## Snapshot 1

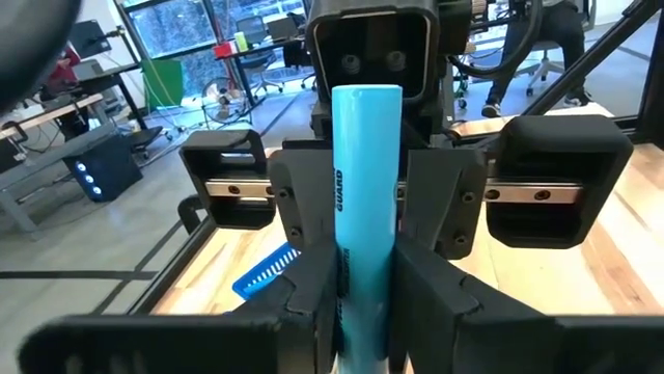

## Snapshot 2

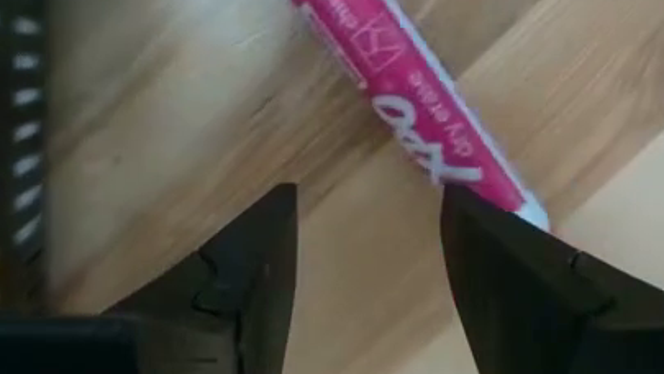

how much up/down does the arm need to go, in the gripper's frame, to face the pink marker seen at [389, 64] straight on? Up 1.1 in.
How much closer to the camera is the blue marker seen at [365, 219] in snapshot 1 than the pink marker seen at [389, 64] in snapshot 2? 0.9 in.
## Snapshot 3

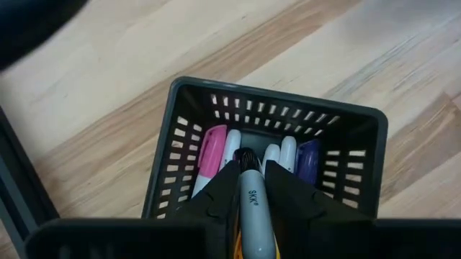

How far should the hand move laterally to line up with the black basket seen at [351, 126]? Right 2.3 in.
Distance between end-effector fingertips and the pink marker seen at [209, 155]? Around 2.3 in.
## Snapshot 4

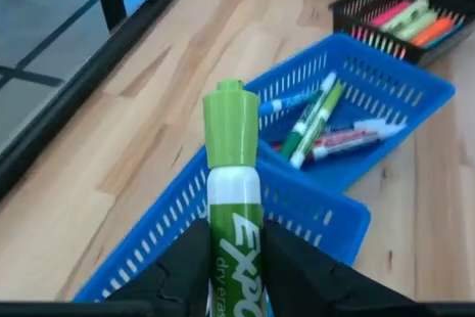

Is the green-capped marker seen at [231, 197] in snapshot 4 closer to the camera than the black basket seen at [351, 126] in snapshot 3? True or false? True.
